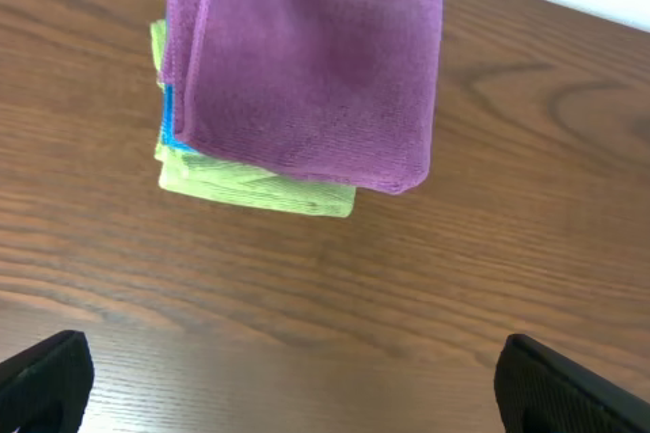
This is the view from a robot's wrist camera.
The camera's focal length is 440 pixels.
gripper pushed 3 inches where it points... still short of the cloth at (306, 91)?
(A) Yes
(B) No
Answer:
A
How should the TCP move vertically in its camera image, up or down, to point straight at the cloth at (306, 91)?
(A) up
(B) down
Answer:
A
Find the left/right offset of the cloth at (306, 91) relative to the tips of the gripper.
Answer:
0.4 inches right.
